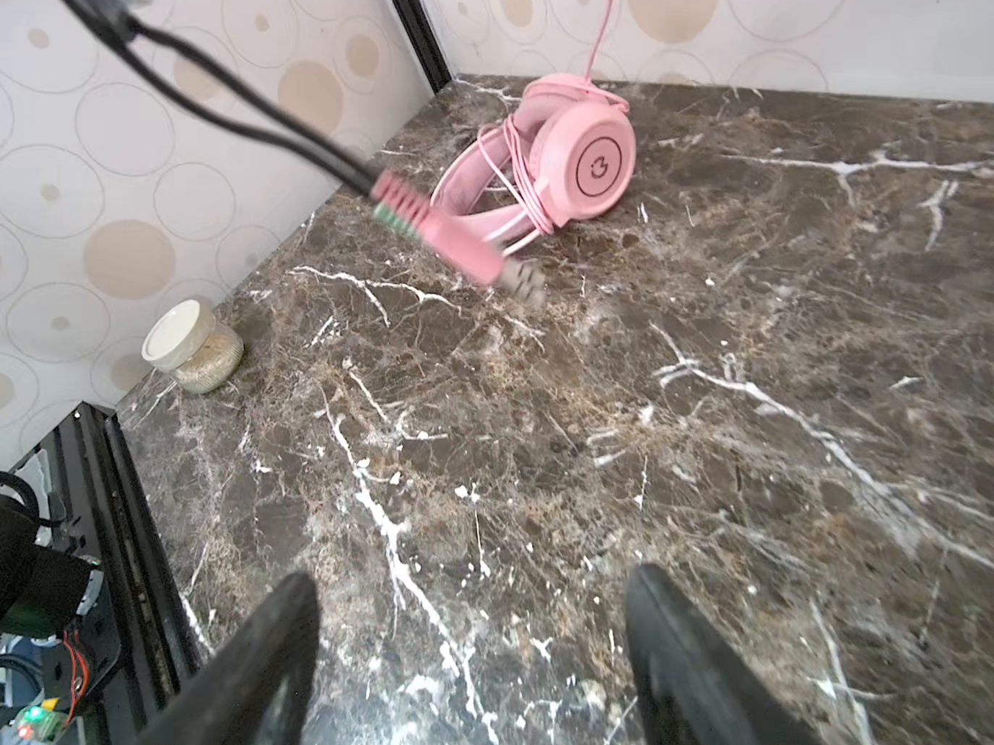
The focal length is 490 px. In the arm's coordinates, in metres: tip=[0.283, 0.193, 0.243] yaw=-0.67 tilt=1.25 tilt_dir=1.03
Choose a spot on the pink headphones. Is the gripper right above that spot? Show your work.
Pink headphones: at (568, 146)
Going straight down, the gripper lands at: (636, 724)
Error right in the image ≈ 0.043 m, after correcting for the viewing angle (in raw pixels, the point is left of the landing spot)
Error up in the image ≈ 0.367 m
Image right, in the arm's axes = (cos(yaw), sin(yaw)) = (cos(-0.67), sin(-0.67)) = (0.784, -0.621)
Image up, in the arm's axes = (-sin(yaw), cos(yaw)) = (0.621, 0.784)
Move = error right × image right + error up × image up = 0.043 × (0.784, -0.621) + 0.367 × (0.621, 0.784) = (0.262, 0.261) m
Goal = tip + move = (0.283, 0.193) + (0.262, 0.261) = (0.545, 0.454) m
Distance to move = √(0.262² + 0.261²) = 0.370 m
Lined up (within 0.02 m)? 0.370 ≥ 0.02, so no
